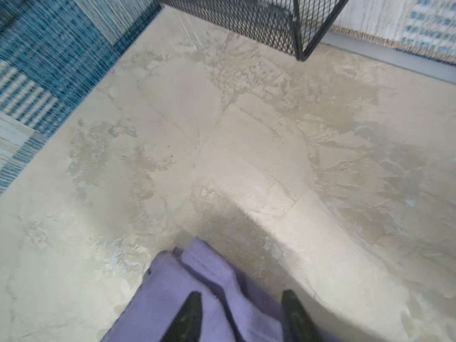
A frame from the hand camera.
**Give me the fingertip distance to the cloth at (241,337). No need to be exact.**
12 cm

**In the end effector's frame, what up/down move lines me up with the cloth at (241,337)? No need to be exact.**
down: 11 cm

